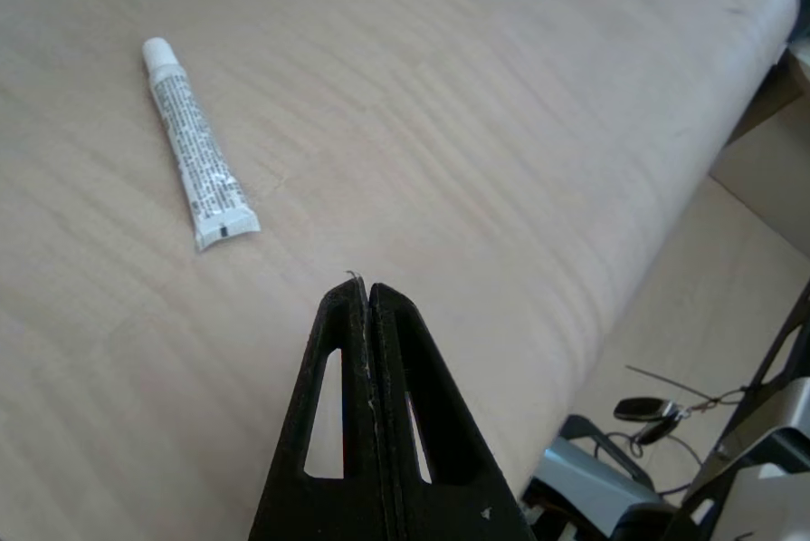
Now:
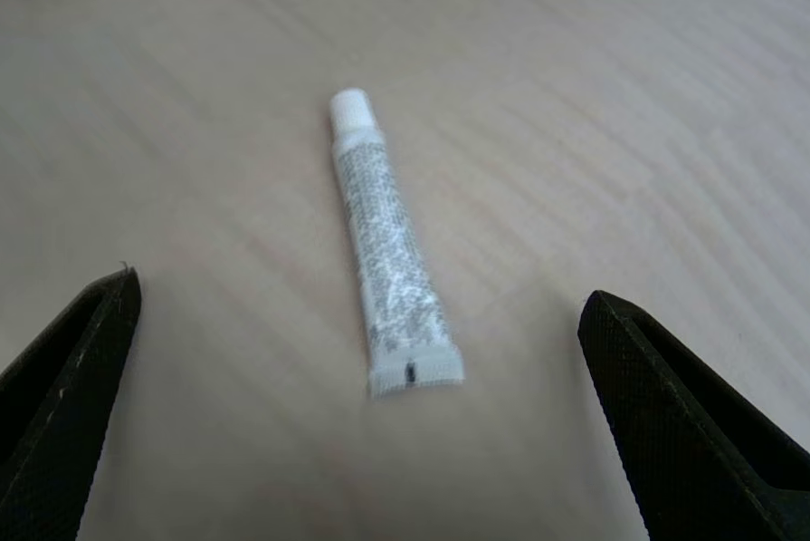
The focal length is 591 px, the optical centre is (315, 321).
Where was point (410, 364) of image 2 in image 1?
[223, 226]
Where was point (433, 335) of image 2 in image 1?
[236, 204]
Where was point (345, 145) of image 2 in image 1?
[156, 78]
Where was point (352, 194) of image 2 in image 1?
[167, 112]
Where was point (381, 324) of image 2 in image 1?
[199, 200]
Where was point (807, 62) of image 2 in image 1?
[477, 16]
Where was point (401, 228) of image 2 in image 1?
[204, 134]
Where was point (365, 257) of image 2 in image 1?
[181, 156]
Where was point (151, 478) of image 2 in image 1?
[41, 319]
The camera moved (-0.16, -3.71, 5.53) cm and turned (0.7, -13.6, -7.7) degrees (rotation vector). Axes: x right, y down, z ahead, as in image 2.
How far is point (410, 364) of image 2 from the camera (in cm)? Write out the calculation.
Match in image 1: (223, 226)
Lens distortion: small
With the camera's turn undone = (223, 226) rotated by (-0.7, 13.6, 7.7) degrees = (377, 232)
Parallax in y = 232 - 364 = -132 px
Pixels from centre = 232 - 321 = -89 px
Depth = (focal length * move down - pixels from centre * move ahead) / parallax = (591 * (-3.71) - (-89) * 5.53) / (-132) = (-2192.61 - (-492.17)) / (-132) = -1700.44 / (-132) = 12.9 cm
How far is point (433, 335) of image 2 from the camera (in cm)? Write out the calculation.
Match in image 1: (236, 204)
Lens distortion: small
With the camera's turn undone = (236, 204) rotated by (-0.7, 13.6, 7.7) degrees = (392, 211)
Parallax in y = 211 - 335 = -124 px
Pixels from centre = 211 - 321 = -110 px
Depth = (focal length * move down - pixels from centre * move ahead) / parallax = (591 * (-3.71) - (-110) * 5.53) / (-124) = (-2192.61 - (-608.3)) / (-124) = -1584.31 / (-124) = 12.8 cm
